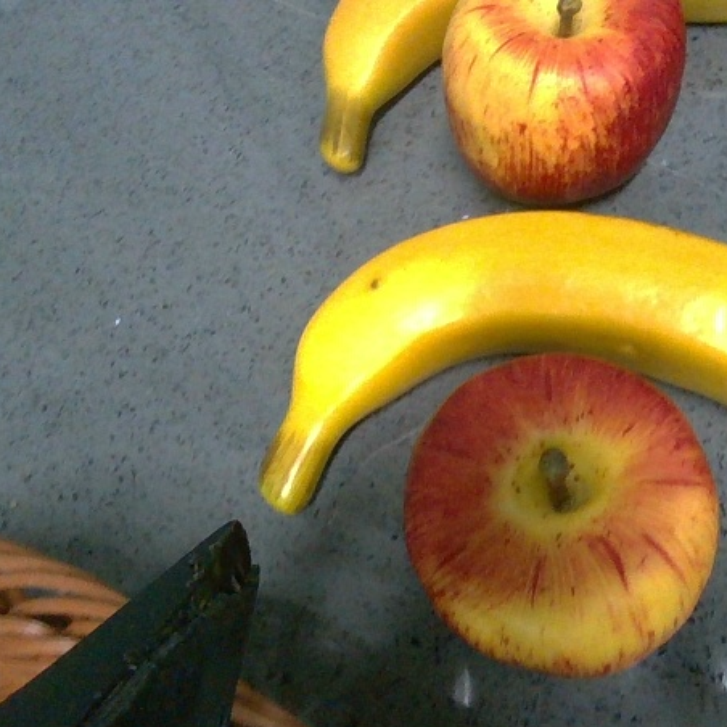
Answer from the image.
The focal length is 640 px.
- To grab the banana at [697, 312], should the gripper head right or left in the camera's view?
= right
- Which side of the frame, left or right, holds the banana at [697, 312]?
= right
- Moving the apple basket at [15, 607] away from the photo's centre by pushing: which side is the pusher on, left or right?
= right
